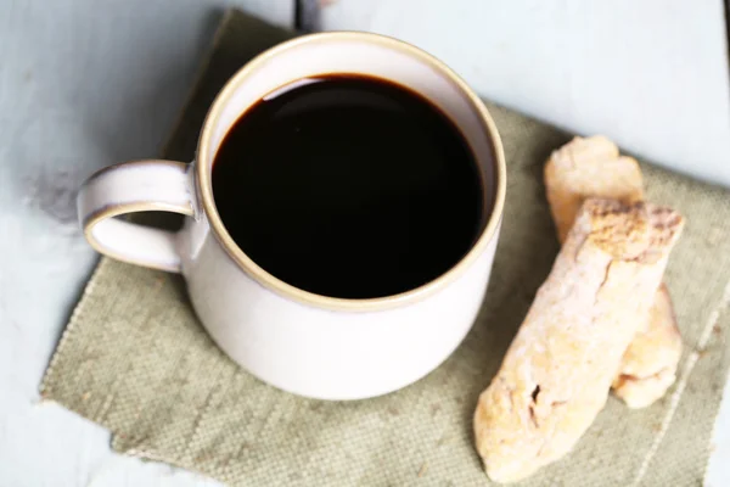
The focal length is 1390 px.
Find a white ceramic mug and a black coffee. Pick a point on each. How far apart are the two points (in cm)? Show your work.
White ceramic mug: pixel (271, 303), depth ≈ 37.6 cm
Black coffee: pixel (349, 188), depth ≈ 40.1 cm
Difference in the image plane ≈ 3.8 cm
Depth difference = 40.1 − 37.6 = 2.5 cm
Total distance = √(difference in the image plane² + depth difference²) = √(3.8² + 2.5²) = 4.5 cm
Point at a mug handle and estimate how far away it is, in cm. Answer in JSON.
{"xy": [133, 200], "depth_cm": 37.7}
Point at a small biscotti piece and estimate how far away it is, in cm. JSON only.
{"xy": [574, 337], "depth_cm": 42.8}
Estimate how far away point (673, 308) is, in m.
0.454
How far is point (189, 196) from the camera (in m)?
0.380
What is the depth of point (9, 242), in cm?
46.0
